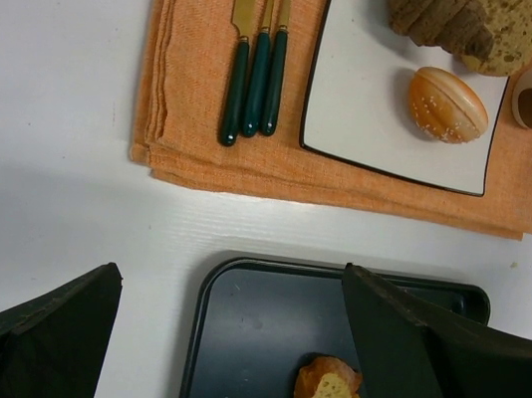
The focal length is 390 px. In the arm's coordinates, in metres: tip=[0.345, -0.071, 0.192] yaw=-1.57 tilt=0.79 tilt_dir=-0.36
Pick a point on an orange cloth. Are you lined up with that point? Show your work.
Orange cloth: pixel (191, 39)
Spot straight below the gripper: (162, 216)
Gap right in the image ≈ 0.023 m
Gap up in the image ≈ 0.134 m
Image right, in the arm's axes = (cos(yaw), sin(yaw)) = (cos(-1.57), sin(-1.57)) = (0.001, -1.000)
Image up, in the arm's axes = (-sin(yaw), cos(yaw)) = (1.000, 0.001)
Move = gap right × image right + gap up × image up = 0.023 × (0.001, -1.000) + 0.134 × (1.000, 0.001) = (0.134, -0.023) m
Goal = tip + move = (0.345, -0.071) + (0.134, -0.023) = (0.479, -0.094) m
Length of the move = √(0.134² + (-0.023)²) = 0.136 m
Lined up (within 0.02 m)? 0.136 ≥ 0.02, so no
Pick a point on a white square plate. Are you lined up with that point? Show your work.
White square plate: pixel (358, 122)
Spot straight below the gripper: (162, 216)
Gap right in the image ≈ 0.169 m
Gap up in the image ≈ 0.078 m
Image right, in the arm's axes = (cos(yaw), sin(yaw)) = (cos(-1.57), sin(-1.57)) = (0.001, -1.000)
Image up, in the arm's axes = (-sin(yaw), cos(yaw)) = (1.000, 0.001)
Move = gap right × image right + gap up × image up = 0.169 × (0.001, -1.000) + 0.078 × (1.000, 0.001) = (0.078, -0.169) m
Goal = tip + move = (0.345, -0.071) + (0.078, -0.169) = (0.423, -0.240) m
Length of the move = √(0.078² + (-0.169)²) = 0.186 m
Lined up (within 0.02 m)? 0.186 ≥ 0.02, so no
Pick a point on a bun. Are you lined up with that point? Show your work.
Bun: pixel (446, 108)
Spot straight below the gripper: (162, 216)
Gap right in the image ≈ 0.231 m
Gap up in the image ≈ 0.088 m
Image right, in the arm's axes = (cos(yaw), sin(yaw)) = (cos(-1.57), sin(-1.57)) = (0.001, -1.000)
Image up, in the arm's axes = (-sin(yaw), cos(yaw)) = (1.000, 0.001)
Move = gap right × image right + gap up × image up = 0.231 × (0.001, -1.000) + 0.088 × (1.000, 0.001) = (0.088, -0.231) m
Goal = tip + move = (0.345, -0.071) + (0.088, -0.231) = (0.433, -0.302) m
Length of the move = √(0.088² + (-0.231)²) = 0.247 m
Lined up (within 0.02 m)? 0.247 ≥ 0.02, so no
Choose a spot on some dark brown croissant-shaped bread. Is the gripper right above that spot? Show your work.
Dark brown croissant-shaped bread: pixel (444, 16)
Spot straight below the gripper: (162, 216)
Gap right in the image ≈ 0.202 m
Gap up in the image ≈ 0.152 m
Image right, in the arm's axes = (cos(yaw), sin(yaw)) = (cos(-1.57), sin(-1.57)) = (0.001, -1.000)
Image up, in the arm's axes = (-sin(yaw), cos(yaw)) = (1.000, 0.001)
Move = gap right × image right + gap up × image up = 0.202 × (0.001, -1.000) + 0.152 × (1.000, 0.001) = (0.152, -0.202) m
Goal = tip + move = (0.345, -0.071) + (0.152, -0.202) = (0.497, -0.273) m
Length of the move = √(0.152² + (-0.202)²) = 0.253 m
Lined up (within 0.02 m)? 0.253 ≥ 0.02, so no
